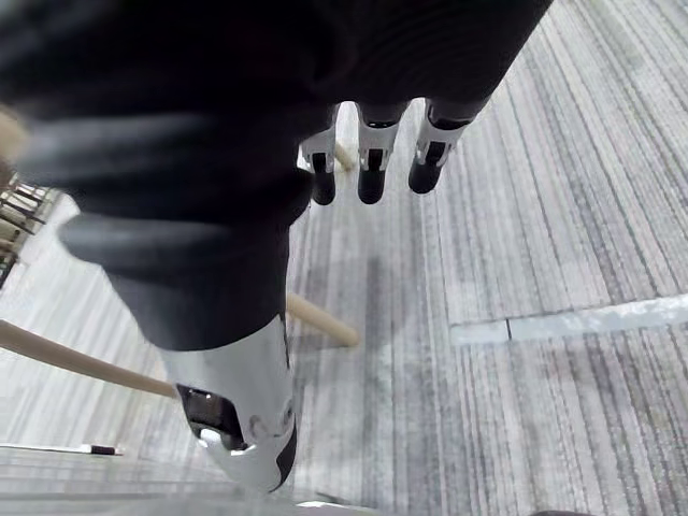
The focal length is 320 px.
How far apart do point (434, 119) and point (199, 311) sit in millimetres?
103

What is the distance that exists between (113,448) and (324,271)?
0.558 meters

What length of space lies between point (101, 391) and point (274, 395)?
924mm

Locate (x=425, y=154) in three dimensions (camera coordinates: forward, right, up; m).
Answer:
(0.136, 0.038, 0.049)

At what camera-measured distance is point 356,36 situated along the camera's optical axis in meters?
0.047

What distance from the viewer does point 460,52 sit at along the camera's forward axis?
0.191 feet

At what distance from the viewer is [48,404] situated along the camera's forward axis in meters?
0.907

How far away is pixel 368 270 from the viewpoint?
44.8cm

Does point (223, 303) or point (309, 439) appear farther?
point (309, 439)

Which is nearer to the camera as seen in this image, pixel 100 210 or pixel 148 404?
pixel 100 210

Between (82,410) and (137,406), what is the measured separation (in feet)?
0.867

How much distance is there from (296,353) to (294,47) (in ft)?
1.481

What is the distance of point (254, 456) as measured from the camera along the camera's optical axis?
67mm

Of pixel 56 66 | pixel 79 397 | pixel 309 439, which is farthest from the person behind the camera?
pixel 79 397

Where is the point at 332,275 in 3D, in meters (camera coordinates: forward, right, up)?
(0.486, -0.004, -0.009)

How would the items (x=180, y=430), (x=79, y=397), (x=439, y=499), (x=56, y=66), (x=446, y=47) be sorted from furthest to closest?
1. (x=79, y=397)
2. (x=180, y=430)
3. (x=439, y=499)
4. (x=446, y=47)
5. (x=56, y=66)

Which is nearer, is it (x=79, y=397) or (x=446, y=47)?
(x=446, y=47)

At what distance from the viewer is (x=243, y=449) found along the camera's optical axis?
0.064m

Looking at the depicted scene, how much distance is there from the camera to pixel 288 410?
0.068 metres

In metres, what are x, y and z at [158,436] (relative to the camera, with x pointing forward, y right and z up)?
(0.568, -0.310, -0.293)

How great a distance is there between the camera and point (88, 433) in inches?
28.17

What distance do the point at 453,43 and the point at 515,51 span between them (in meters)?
0.016

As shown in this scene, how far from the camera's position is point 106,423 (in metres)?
0.690
